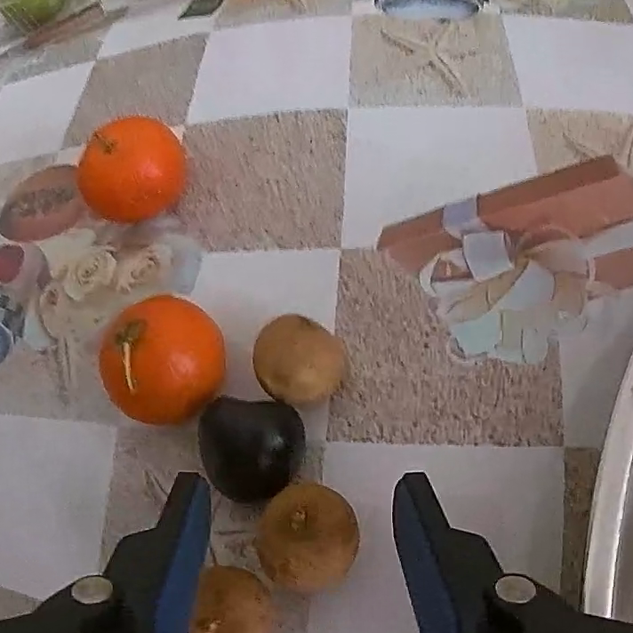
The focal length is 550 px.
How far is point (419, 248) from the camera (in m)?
0.162
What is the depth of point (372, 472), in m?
0.142
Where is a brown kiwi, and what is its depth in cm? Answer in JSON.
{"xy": [306, 537], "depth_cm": 11.8}
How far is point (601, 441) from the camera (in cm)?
12.9
